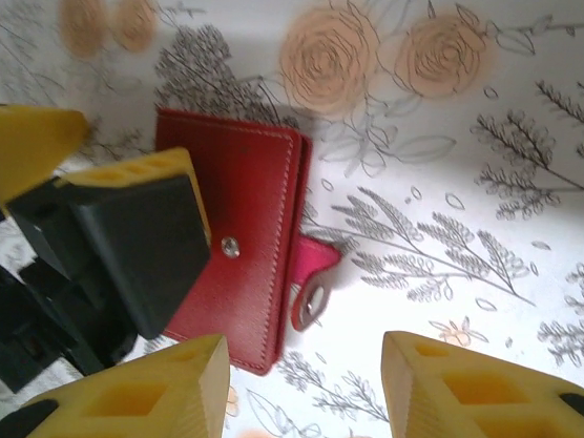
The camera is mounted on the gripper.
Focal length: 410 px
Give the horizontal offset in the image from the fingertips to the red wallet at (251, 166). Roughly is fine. Something like 2 cm left.
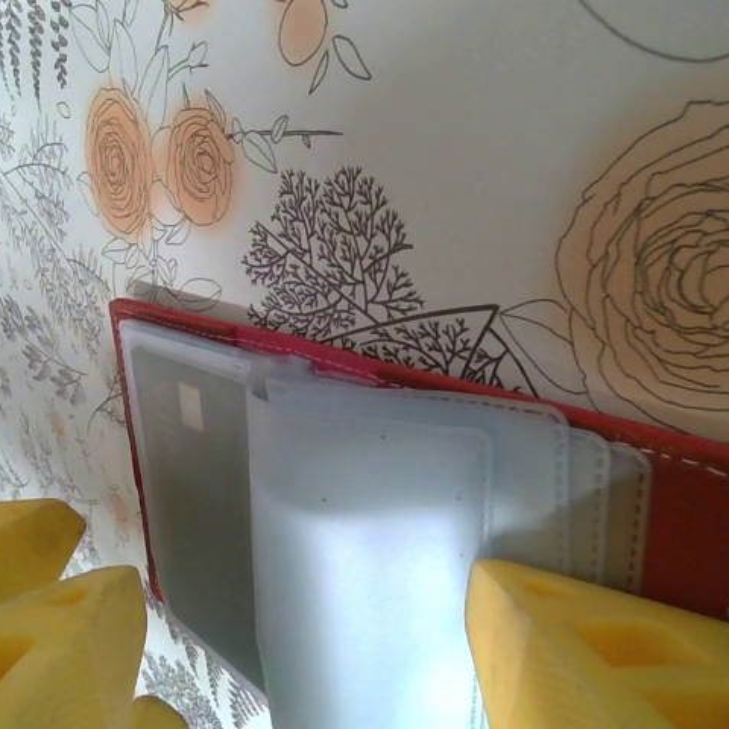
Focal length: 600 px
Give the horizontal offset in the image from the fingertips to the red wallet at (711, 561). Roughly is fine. Something like 5 cm right.
